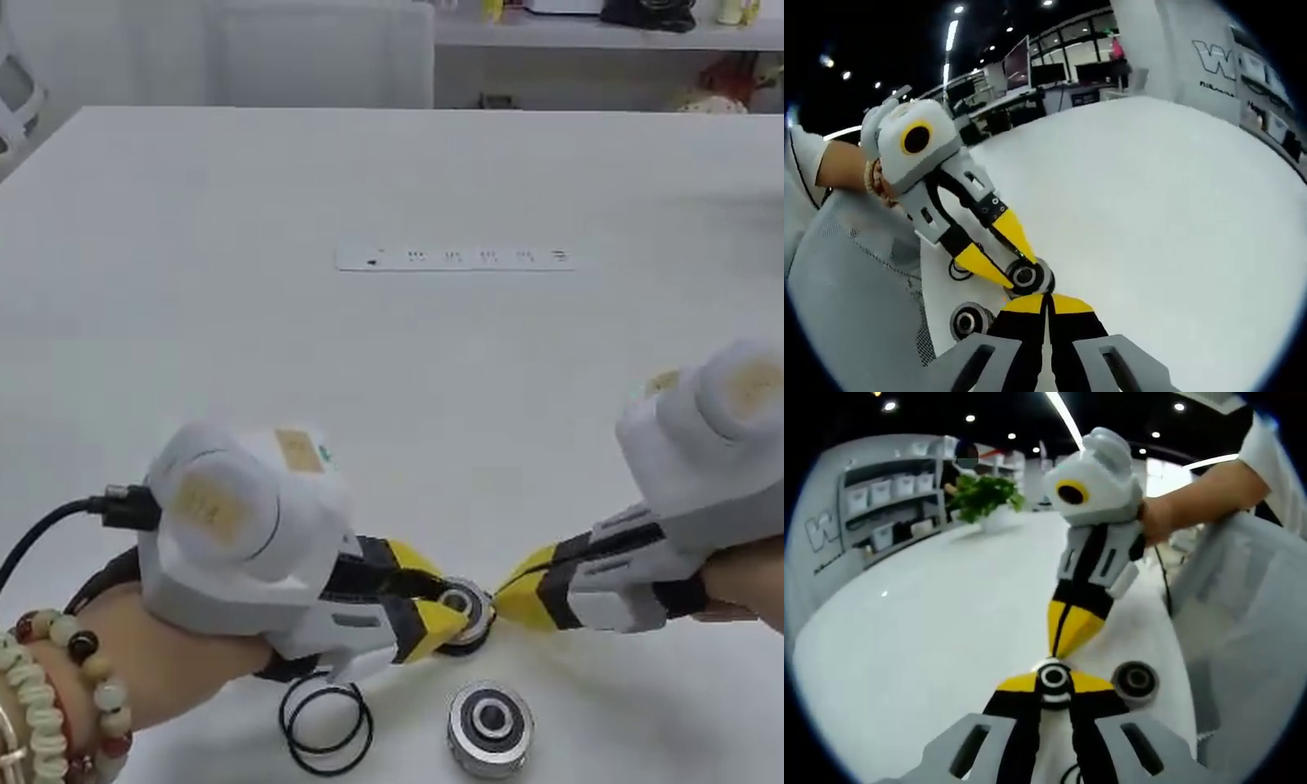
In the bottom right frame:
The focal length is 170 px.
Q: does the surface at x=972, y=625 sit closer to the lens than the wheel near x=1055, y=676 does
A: no
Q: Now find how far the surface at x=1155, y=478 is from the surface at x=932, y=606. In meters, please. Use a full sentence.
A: As the crow flies, the surface at x=932, y=606 to the surface at x=1155, y=478 is 5.464 meters.
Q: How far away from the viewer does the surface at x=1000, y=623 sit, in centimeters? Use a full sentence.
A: Looking through the camera, the surface at x=1000, y=623 is about 20.5 centimeters away.
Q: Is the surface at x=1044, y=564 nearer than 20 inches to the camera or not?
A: yes
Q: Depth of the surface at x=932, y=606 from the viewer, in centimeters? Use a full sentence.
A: The surface at x=932, y=606 has a depth from the camera of 23.7 centimeters.
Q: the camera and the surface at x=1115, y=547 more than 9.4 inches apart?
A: no
